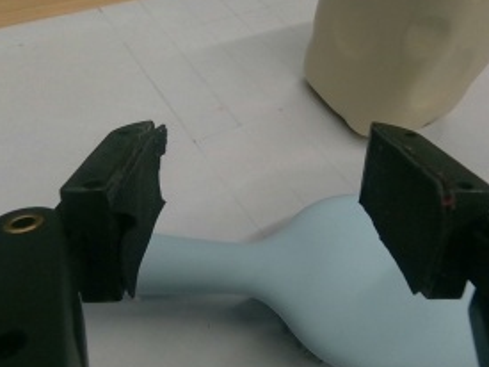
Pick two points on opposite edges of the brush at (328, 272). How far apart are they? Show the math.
True span: about 6.1 cm
Opposite edges: (302, 342), (356, 199)
Span in pixels = sqrt((356 - 302)^2 + (342 - 199)^2) = 153 px
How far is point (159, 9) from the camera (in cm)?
29.7
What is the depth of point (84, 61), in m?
0.25
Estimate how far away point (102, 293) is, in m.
0.08
